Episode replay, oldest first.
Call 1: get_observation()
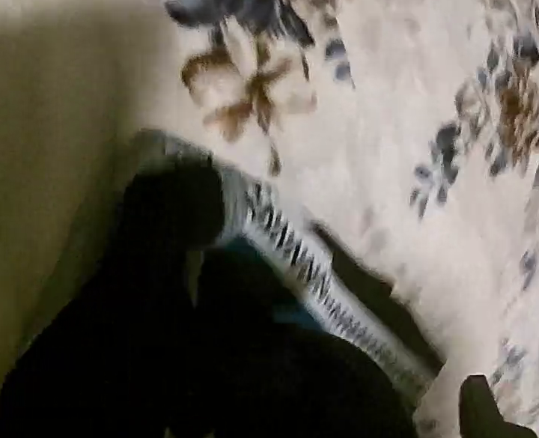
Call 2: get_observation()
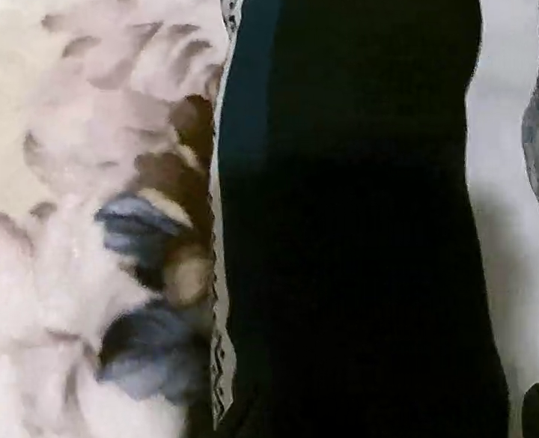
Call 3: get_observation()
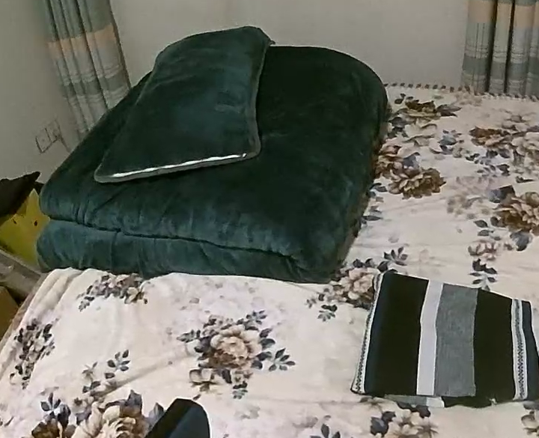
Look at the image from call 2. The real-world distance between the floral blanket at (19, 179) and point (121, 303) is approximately 7.3 centimetres.
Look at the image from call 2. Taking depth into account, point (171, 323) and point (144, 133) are 7.7 centimetres apart.
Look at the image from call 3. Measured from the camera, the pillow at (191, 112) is 104.2 centimetres away.
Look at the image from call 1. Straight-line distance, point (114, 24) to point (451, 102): 24.7 centimetres.
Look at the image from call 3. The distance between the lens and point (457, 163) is 106.5 centimetres.
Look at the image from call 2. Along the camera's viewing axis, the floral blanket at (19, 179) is 17.7 centimetres out.
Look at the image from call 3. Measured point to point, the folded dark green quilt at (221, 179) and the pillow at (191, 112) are 20.6 centimetres apart.
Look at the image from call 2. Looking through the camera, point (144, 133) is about 18.4 centimetres away.
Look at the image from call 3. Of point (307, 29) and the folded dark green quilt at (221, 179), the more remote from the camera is point (307, 29).
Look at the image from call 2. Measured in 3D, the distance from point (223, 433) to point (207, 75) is 15.0 centimetres.
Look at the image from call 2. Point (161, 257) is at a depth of 17.1 centimetres.
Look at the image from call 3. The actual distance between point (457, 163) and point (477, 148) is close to 10.3 centimetres.
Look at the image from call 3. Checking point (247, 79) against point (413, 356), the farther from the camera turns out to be point (247, 79).
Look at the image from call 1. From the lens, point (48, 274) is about 12.5 centimetres away.
